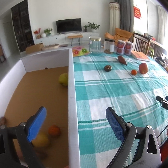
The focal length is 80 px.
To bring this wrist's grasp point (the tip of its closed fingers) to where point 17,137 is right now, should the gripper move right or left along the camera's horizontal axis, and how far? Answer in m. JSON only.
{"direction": "left", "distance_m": 0.043}

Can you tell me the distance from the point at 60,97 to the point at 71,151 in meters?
0.203

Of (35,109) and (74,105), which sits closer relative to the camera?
(74,105)

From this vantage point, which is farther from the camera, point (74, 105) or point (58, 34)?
point (58, 34)

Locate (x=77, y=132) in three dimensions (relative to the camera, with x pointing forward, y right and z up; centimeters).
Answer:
(10.5, -0.8, -7.3)

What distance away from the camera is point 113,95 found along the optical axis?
28.5cm

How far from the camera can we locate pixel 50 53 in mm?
355

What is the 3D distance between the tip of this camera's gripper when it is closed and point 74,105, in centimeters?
1.2

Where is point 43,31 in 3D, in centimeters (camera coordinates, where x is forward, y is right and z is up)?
(213.1, -140.0, 192.0)

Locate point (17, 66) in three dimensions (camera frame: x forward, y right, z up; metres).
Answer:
(0.300, -0.338, 0.095)

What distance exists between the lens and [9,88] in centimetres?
23.2

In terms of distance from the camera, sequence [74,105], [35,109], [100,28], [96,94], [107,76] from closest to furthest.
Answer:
[74,105] → [35,109] → [96,94] → [107,76] → [100,28]

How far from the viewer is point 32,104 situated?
9.20 inches

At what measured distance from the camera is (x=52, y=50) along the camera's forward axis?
0.354 metres

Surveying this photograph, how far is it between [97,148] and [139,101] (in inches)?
9.32

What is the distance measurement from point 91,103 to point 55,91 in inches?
5.45

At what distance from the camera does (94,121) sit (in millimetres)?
213

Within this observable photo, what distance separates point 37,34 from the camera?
215.0cm

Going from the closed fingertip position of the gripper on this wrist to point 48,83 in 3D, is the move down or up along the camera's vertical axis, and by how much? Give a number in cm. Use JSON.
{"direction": "up", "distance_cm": 4.1}

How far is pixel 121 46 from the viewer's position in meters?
0.529

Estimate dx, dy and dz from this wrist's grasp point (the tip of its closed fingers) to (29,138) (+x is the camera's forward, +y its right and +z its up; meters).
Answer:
(-0.081, -0.036, -0.014)

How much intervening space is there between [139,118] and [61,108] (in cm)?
27.3

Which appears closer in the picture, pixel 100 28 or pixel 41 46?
pixel 41 46

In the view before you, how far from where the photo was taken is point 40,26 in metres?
1.997

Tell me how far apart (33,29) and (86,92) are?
3.112m

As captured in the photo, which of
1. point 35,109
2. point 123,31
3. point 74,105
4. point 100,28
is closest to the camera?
point 74,105

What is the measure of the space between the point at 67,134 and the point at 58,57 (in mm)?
346
